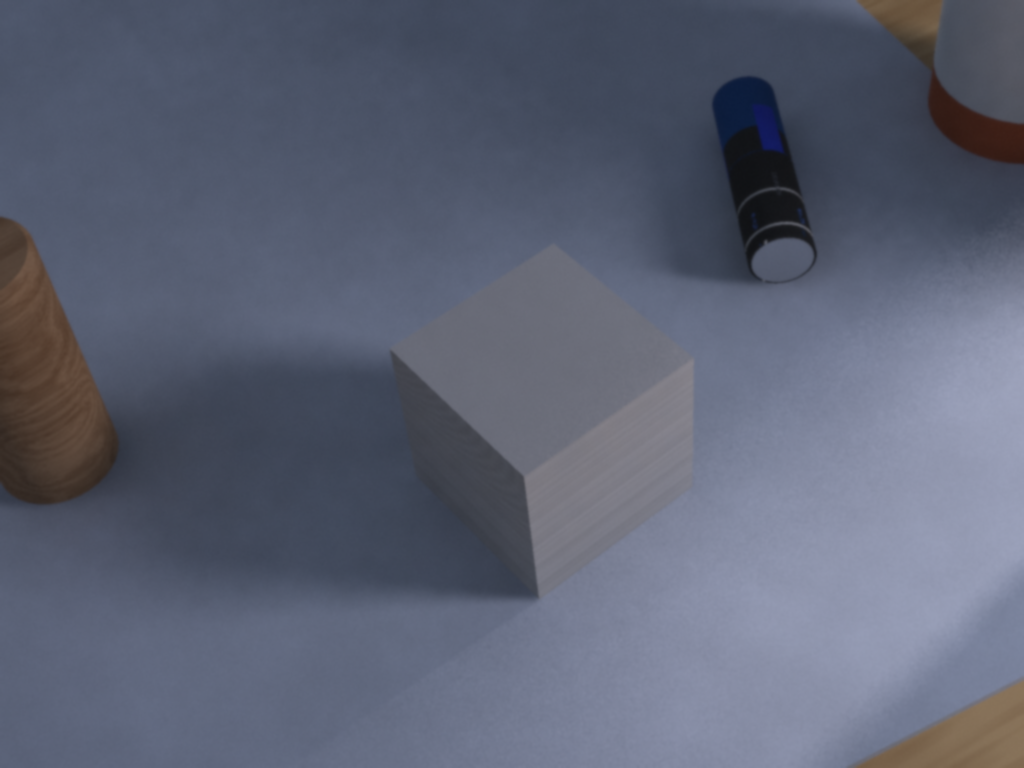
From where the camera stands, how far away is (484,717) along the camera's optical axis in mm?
360

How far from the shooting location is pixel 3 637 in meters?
0.383

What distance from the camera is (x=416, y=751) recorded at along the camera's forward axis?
356 mm

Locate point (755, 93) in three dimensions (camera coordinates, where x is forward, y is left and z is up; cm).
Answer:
(45.8, -6.9, 8.2)

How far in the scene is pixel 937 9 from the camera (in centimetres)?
50.7

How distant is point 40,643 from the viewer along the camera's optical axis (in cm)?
38.1

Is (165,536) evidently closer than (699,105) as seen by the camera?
Yes

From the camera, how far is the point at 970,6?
0.430m

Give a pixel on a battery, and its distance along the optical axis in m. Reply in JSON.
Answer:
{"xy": [763, 181], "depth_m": 0.435}

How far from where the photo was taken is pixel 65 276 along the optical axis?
45.9 cm

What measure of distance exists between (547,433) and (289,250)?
140mm

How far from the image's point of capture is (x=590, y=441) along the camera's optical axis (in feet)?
1.149

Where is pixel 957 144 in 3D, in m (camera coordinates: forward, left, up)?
(0.464, -0.128, 0.069)

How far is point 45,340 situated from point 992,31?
0.255 metres

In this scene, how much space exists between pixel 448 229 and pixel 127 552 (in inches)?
5.12

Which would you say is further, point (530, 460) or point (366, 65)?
point (366, 65)

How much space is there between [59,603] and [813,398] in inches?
7.57

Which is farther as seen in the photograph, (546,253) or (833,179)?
(833,179)
